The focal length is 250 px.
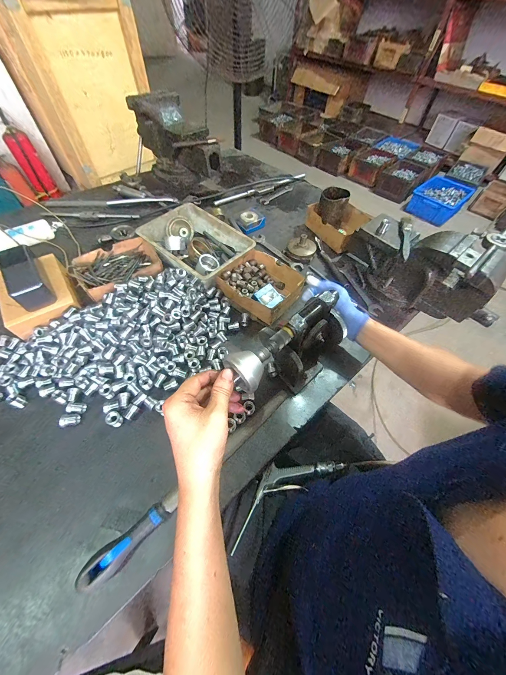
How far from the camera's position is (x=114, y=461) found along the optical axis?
1.289ft

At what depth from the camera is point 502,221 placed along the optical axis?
5.966 feet

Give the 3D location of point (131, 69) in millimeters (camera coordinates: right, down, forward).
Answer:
(-736, -1617, 1511)

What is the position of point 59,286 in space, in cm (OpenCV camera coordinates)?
(-39.0, -10.3, 50.3)

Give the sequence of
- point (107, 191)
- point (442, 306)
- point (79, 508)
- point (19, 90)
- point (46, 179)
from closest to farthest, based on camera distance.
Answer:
point (79, 508) → point (442, 306) → point (107, 191) → point (19, 90) → point (46, 179)

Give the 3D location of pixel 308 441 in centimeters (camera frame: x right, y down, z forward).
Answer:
(11.4, 21.5, 51.6)

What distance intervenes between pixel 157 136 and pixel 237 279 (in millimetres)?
664

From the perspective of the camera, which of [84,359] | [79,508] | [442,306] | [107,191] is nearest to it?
[79,508]

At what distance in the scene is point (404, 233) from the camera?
55.5 centimetres

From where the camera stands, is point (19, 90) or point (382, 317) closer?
point (382, 317)

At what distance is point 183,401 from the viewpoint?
25.3cm

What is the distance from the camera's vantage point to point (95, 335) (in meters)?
0.458

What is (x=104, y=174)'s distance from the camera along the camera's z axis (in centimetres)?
173.3

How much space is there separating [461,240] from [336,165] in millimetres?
2359

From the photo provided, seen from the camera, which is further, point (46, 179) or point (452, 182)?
point (452, 182)

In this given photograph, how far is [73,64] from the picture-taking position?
1.331 m

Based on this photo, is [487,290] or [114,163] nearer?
[487,290]

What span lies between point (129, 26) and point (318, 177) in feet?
5.484

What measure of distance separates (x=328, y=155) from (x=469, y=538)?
283.8 cm

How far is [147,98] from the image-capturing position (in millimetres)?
776

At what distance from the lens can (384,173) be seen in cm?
210.2

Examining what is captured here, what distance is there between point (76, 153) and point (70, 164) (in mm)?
126

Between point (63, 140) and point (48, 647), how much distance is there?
2205 millimetres
